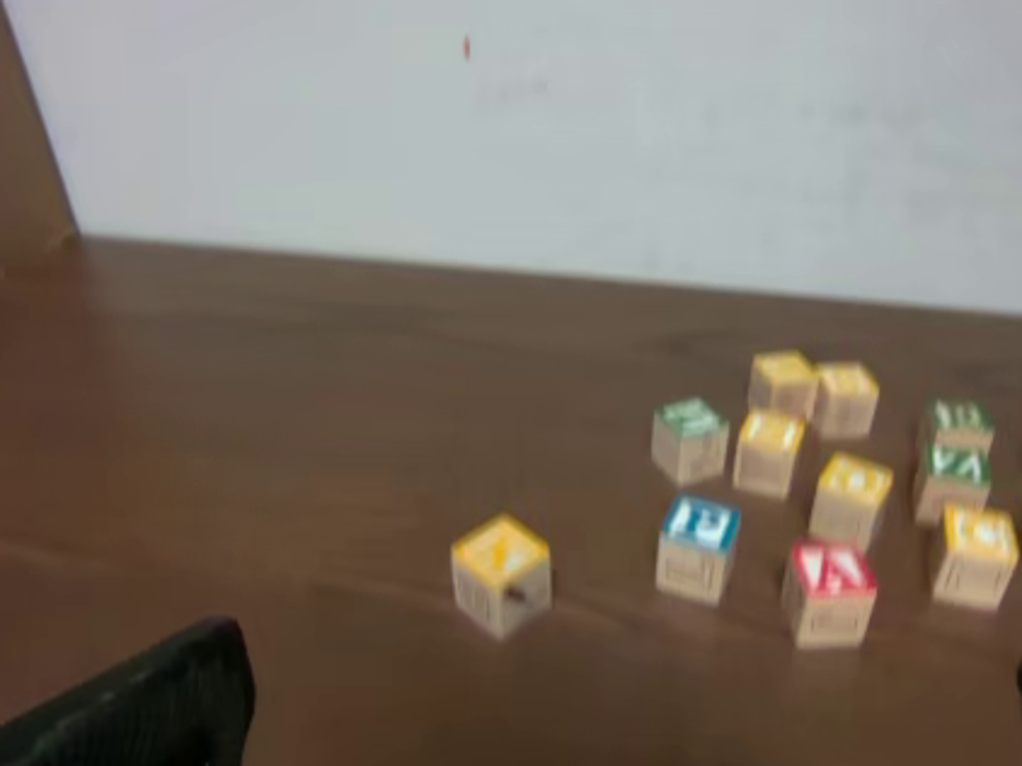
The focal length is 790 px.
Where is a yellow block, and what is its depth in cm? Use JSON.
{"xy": [504, 551], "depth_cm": 32.2}
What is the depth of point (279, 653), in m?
0.310
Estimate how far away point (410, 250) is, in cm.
64.2
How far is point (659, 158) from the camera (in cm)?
58.1
